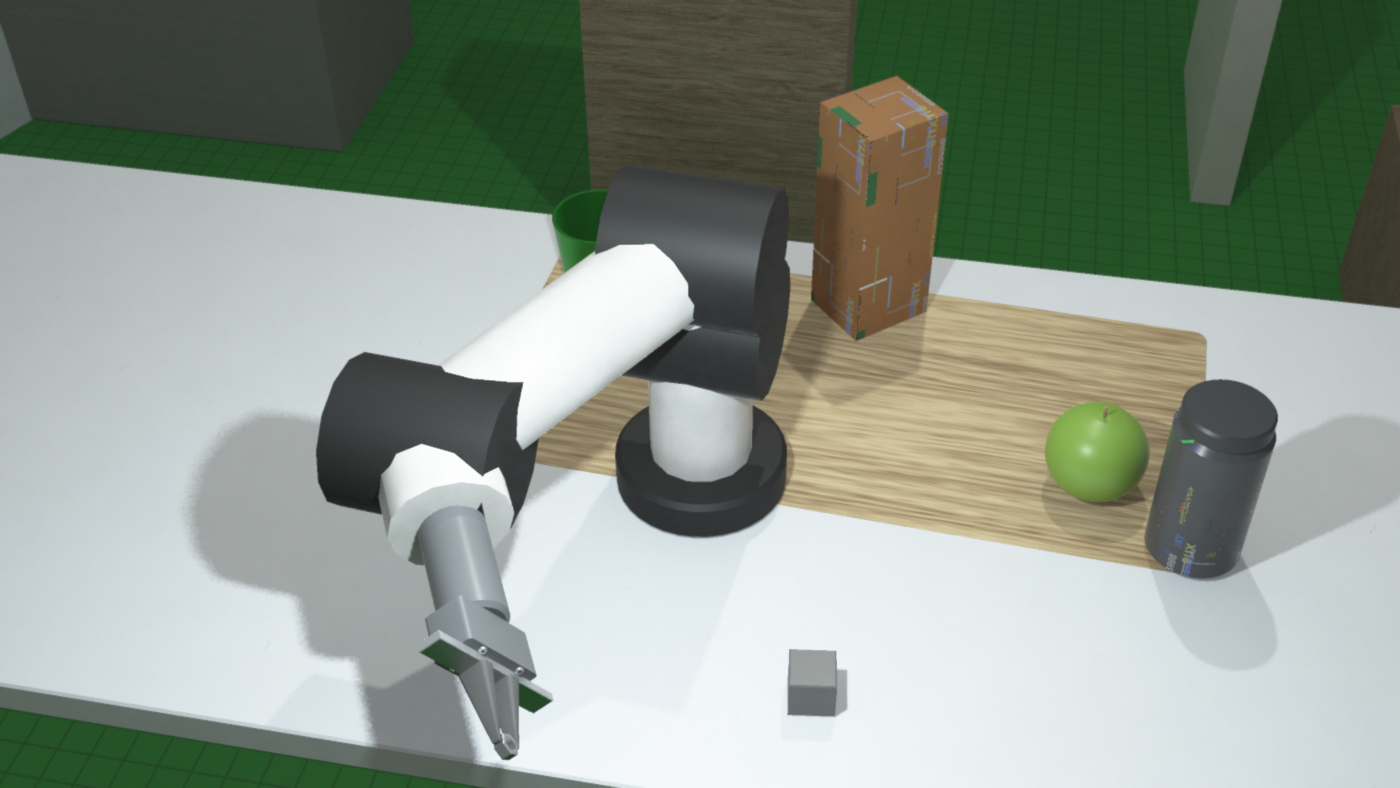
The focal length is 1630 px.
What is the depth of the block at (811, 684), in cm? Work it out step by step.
True size ≈ 4.4 cm
Edge pixels: (811, 715), (813, 650)
Size in pixels = √((813 - 811)² + (715 - 650)²) = 65 px
Depth = focal length × true size / size in pixels = 1630 × 4.4 / 65 = 110.3 cm
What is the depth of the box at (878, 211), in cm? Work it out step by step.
True size ≈ 21.9 cm
Edge pixels: (872, 333), (885, 80)
Size in pixels = √((885 - 872)² + (333 - 80)²) = 253 px
Depth = focal length × true size / size in pixels = 1630 × 21.9 / 253 = 141.1 cm
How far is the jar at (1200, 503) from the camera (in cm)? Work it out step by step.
True size ≈ 15.1 cm
Edge pixels: (1179, 573), (1239, 382)
Size in pixels = √((1239 - 1179)² + (573 - 382)²) = 200 px
Depth = focal length × true size / size in pixels = 1630 × 15.1 / 200 = 123.1 cm
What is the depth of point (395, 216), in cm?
156.1
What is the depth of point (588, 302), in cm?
105.9
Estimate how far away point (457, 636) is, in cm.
91.2
